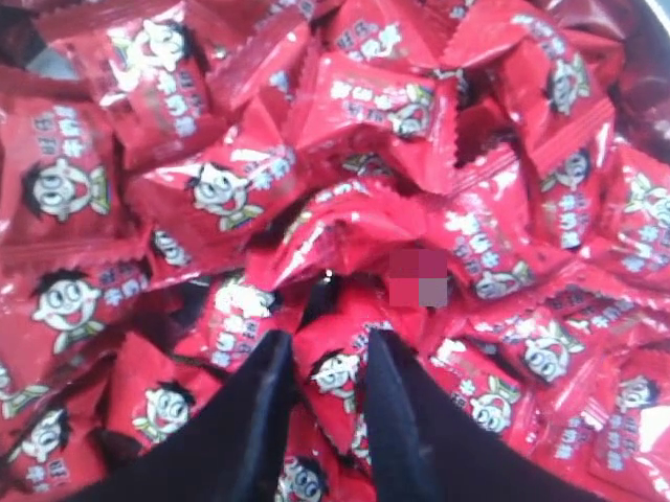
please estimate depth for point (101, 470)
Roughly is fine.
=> 126 millimeters.
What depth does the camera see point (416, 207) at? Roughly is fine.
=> 122 millimeters.
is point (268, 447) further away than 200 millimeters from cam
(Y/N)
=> N.
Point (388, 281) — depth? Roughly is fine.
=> 132 millimeters.
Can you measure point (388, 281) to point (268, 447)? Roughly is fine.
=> 59 millimeters.
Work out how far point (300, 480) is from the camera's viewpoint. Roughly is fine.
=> 136 millimeters.
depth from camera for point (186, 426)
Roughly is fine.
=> 77 millimeters.
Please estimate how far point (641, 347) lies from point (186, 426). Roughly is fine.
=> 135 millimeters.
